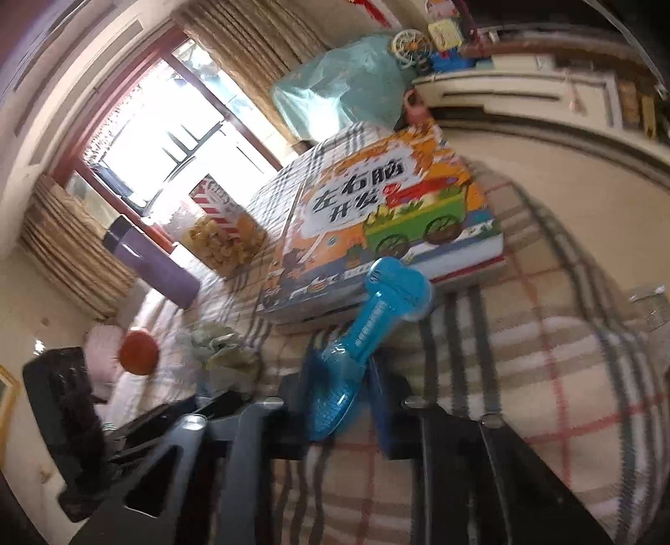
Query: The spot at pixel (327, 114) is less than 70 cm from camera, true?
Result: no
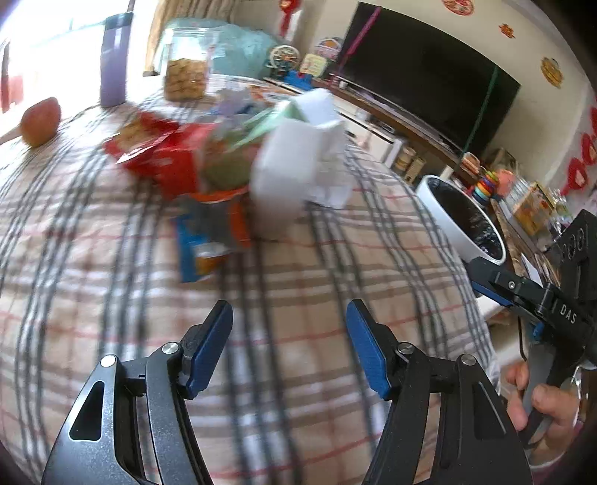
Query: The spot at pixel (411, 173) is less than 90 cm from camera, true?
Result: no
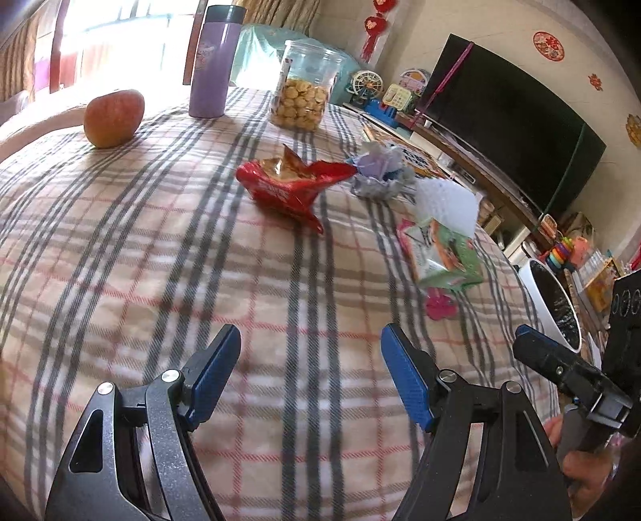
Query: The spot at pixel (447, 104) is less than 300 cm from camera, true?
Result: yes
